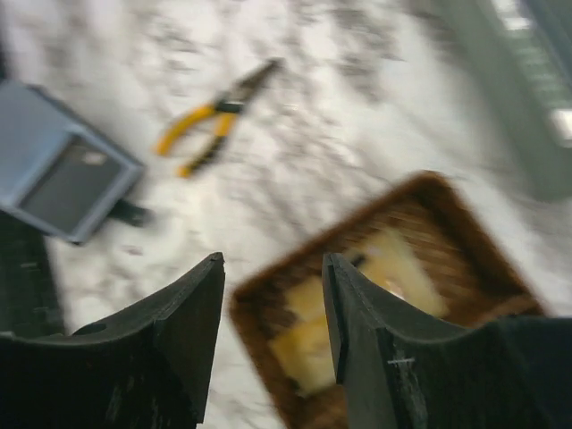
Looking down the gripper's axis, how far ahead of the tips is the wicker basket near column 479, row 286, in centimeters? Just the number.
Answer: 6.6
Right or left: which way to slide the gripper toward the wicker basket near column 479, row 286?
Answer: right
